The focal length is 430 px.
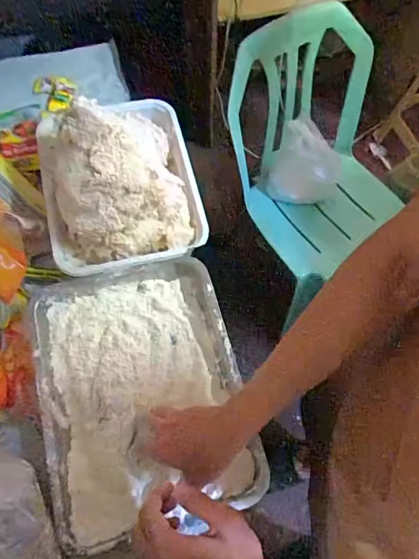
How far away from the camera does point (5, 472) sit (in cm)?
46.1

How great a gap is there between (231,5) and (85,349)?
137.5 cm

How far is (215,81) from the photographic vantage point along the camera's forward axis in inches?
60.88

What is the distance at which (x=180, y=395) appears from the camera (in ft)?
1.99

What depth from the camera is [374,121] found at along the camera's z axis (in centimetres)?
164.0

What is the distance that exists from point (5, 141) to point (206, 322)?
0.47 m

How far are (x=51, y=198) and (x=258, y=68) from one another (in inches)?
23.75

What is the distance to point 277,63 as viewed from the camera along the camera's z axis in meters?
1.00

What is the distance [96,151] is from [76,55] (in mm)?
440

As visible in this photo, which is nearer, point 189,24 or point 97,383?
point 97,383

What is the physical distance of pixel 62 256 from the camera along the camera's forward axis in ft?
2.11

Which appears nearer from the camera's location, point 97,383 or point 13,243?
point 97,383

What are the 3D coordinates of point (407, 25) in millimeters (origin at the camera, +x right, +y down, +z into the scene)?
(593, -760, 1301)

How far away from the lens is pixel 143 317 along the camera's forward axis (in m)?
0.66

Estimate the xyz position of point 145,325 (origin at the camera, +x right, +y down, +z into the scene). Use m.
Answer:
(-0.097, 0.069, 0.653)

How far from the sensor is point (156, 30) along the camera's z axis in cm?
132.6

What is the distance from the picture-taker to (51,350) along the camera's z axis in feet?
1.99

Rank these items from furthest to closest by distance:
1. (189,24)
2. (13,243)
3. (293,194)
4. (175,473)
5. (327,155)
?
(189,24)
(293,194)
(327,155)
(13,243)
(175,473)

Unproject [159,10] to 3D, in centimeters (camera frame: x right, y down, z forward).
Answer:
(-14.3, -76.6, 123.5)

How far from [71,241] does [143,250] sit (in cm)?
11.4

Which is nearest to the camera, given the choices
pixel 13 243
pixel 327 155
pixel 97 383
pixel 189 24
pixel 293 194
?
pixel 97 383

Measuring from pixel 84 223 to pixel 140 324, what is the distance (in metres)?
0.17

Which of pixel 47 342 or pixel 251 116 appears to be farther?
pixel 251 116
